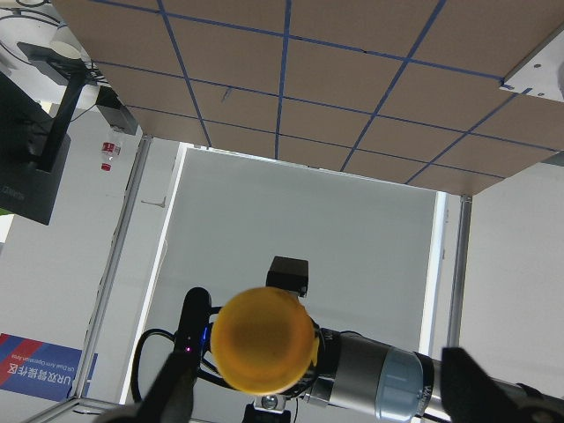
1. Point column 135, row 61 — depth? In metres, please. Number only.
0.980
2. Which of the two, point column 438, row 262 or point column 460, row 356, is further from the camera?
point column 438, row 262
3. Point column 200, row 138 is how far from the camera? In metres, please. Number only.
1.417
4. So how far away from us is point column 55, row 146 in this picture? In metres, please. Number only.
1.176
